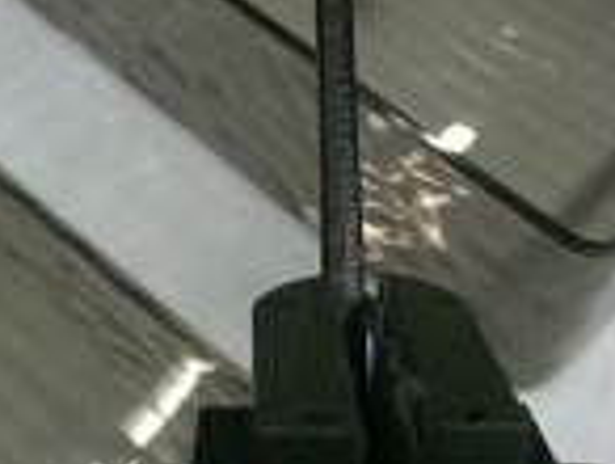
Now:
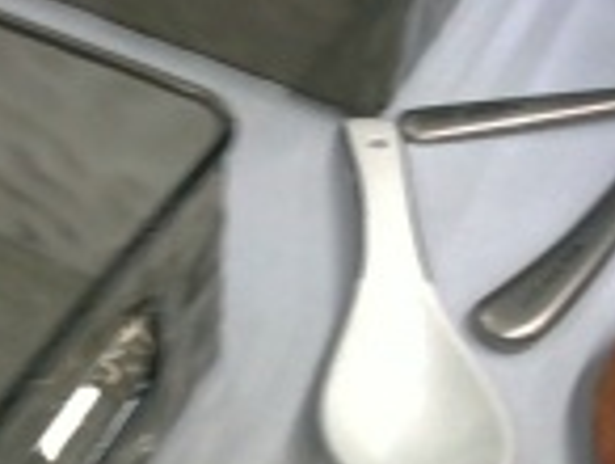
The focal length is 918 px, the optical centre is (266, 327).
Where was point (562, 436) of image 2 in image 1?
out of view
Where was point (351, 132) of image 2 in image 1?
out of view
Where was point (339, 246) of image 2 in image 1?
out of view
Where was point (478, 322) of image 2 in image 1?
out of view
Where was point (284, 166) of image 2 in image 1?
out of view
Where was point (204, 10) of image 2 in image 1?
out of view
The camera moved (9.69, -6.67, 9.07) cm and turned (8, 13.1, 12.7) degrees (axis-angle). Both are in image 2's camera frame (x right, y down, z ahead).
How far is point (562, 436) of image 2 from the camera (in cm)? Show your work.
Same point in image 1: out of view, so can't triangulate
Depth by eye ≈ 22.5 cm
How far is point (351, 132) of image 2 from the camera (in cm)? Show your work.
Same point in image 1: out of view, so can't triangulate
Depth by eye ≈ 26.7 cm
